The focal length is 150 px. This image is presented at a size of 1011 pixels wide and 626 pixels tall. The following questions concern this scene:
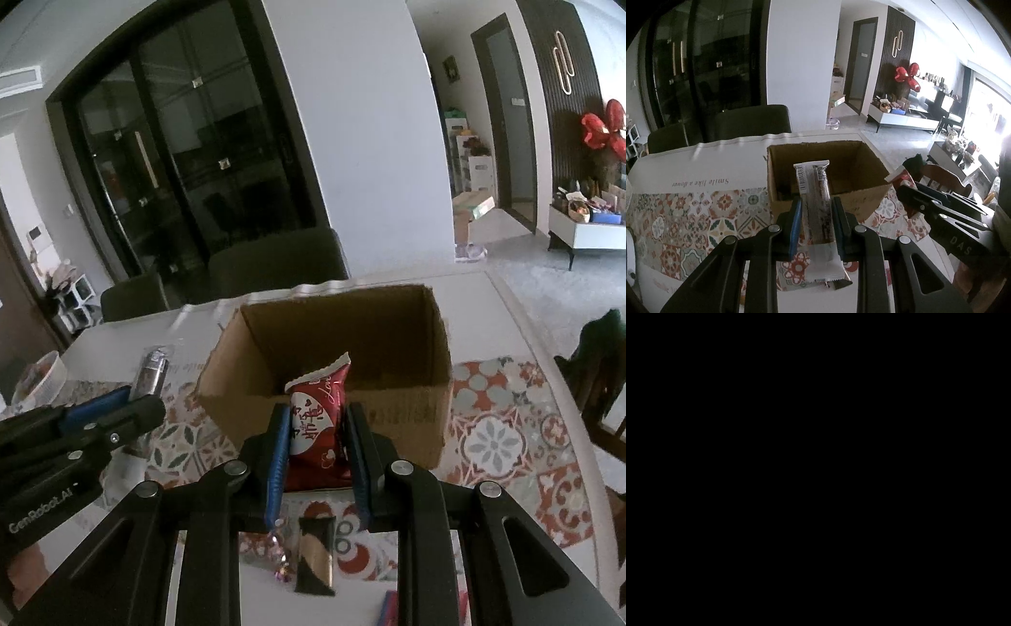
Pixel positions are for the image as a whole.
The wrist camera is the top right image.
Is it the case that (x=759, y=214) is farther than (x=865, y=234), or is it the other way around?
(x=759, y=214)

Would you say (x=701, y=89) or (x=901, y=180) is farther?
(x=701, y=89)

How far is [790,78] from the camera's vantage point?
1.110m

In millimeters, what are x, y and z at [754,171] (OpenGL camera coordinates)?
(-201, -25, -447)

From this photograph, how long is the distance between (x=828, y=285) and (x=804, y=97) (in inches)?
53.57

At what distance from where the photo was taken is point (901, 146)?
6.782 feet

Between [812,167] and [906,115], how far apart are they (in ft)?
8.802

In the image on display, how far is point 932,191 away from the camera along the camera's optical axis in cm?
13.2

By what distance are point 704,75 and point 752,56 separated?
0.497 metres

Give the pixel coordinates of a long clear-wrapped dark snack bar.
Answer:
(817, 212)

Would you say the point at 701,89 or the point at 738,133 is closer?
the point at 738,133

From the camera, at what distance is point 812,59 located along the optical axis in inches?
40.84

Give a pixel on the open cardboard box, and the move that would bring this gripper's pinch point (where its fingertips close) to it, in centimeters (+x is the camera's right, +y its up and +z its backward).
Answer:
(866, 197), offset (9.1, -2.6, -12.5)

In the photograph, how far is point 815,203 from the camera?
115 mm

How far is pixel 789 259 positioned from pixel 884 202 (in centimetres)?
40.6

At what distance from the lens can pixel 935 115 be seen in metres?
2.481

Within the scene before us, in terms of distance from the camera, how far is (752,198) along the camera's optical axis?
0.372 meters

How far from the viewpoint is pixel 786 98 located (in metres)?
1.230

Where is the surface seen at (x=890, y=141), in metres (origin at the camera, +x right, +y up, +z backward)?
(1.176, 0.362, -2.143)
